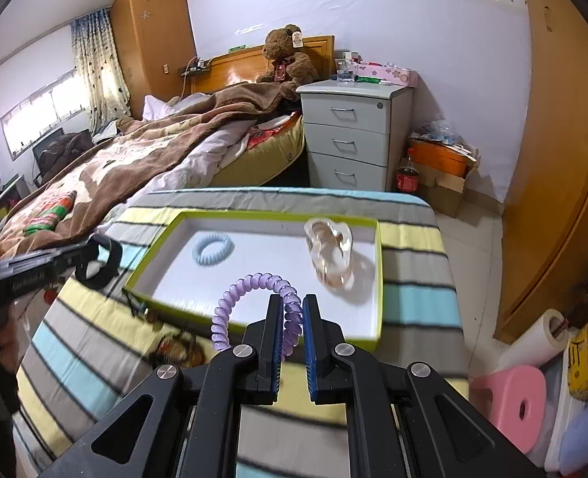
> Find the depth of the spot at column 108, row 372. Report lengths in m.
Roughly 0.186 m.
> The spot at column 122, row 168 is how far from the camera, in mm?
It's about 744 mm away.
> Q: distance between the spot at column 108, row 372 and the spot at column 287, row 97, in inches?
The distance is about 45.1 in.
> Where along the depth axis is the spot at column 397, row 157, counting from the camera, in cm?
Somewhere near 98.9 cm.
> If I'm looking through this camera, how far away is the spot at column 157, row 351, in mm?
Its depth is about 198 mm.
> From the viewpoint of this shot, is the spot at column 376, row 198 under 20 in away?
yes
